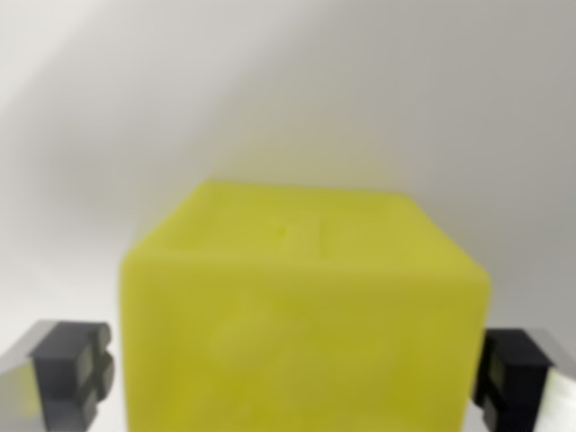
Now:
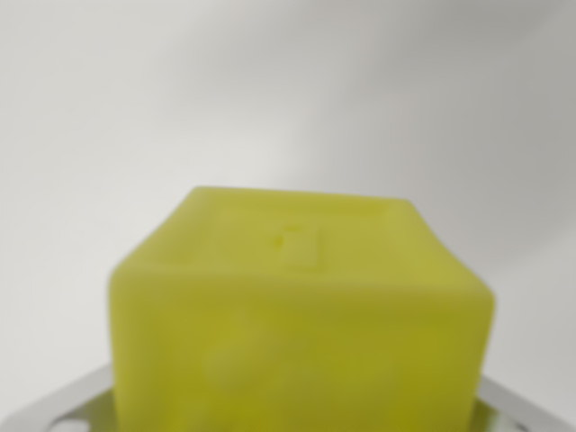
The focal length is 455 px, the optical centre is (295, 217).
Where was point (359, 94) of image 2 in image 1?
[447, 113]
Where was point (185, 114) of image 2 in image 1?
[8, 166]
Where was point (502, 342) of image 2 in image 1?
out of view
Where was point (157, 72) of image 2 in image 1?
out of view
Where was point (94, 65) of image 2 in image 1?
out of view
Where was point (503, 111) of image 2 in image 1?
out of view
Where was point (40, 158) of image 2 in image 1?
out of view
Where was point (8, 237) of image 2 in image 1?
out of view
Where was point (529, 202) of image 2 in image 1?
out of view
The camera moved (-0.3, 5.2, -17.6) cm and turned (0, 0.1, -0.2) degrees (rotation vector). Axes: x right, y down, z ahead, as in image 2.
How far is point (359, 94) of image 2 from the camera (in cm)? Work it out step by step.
Match in image 1: (447, 113)
Lens distortion: small
Corrected for the turn = (447, 113) rotated by (0, -0.1, 0.2) degrees = (446, 114)
Parallax in x = 446 - 359 = 87 px
Pixels from centre = 446 - 295 = 151 px
Depth = (focal length * move right - pixels from centre * move ahead) / parallax = (455 * (-0.3) - 151 * (-17.6)) / 87 = (-136.5 - (-2657.6)) / 87 = 2521.1 / 87 = 29.0 cm
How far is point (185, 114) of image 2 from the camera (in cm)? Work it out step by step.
Match in image 1: (8, 166)
Lens distortion: small
Corrected for the turn = (8, 166) rotated by (0, -0.1, 0.2) degrees = (7, 165)
Parallax in x = 7 - 185 = -178 px
Pixels from centre = 7 - 295 = -288 px
Depth = (focal length * move right - pixels from centre * move ahead) / parallax = (455 * (-0.3) - (-288) * (-17.6)) / (-178) = (-136.5 - 5068.8) / (-178) = -5205.3 / (-178) = 29.2 cm
